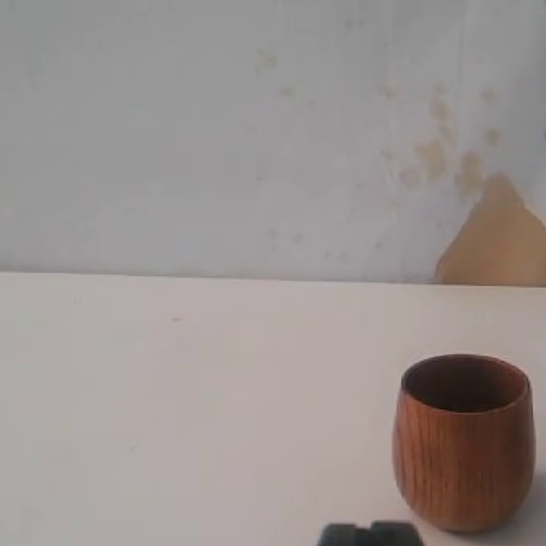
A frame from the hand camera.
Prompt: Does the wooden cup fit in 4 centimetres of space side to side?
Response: No.

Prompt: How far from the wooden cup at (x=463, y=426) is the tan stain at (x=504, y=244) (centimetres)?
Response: About 37.1 centimetres.

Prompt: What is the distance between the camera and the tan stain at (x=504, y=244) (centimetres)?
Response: About 71.2 centimetres.

